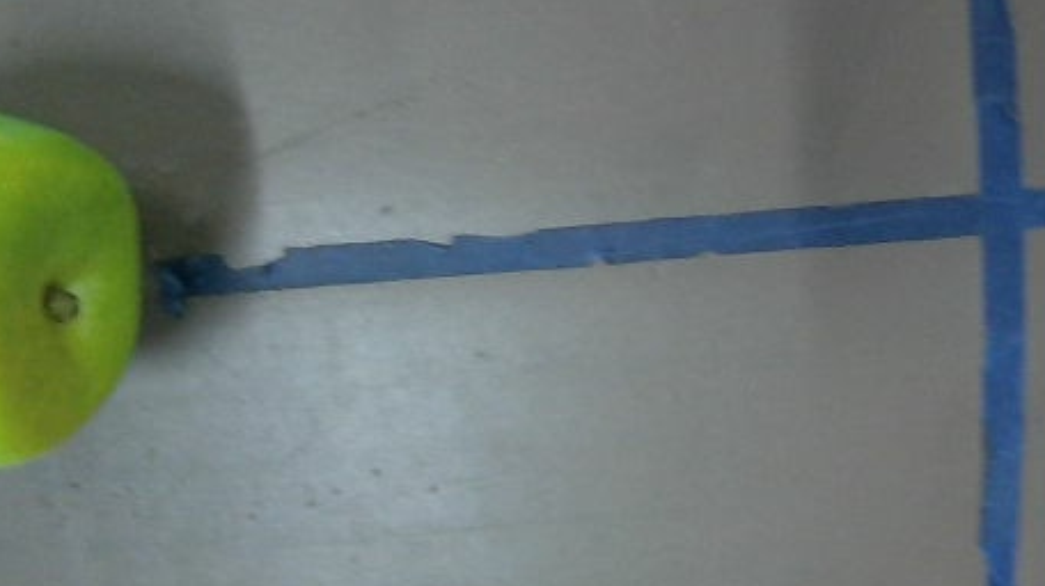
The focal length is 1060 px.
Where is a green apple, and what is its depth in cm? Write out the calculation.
Location: (24, 214)
Edge pixels: (28, 124), (28, 458)
Span in the image = 458 - 124 = 334 px
Actual span ~ 7.2 cm
Distance = focal length * actual span / span in the image = 1060 * 7.2 / 334 = 22.9 cm
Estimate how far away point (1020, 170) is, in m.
0.246
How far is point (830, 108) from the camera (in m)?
0.245
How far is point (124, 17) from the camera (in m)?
0.250
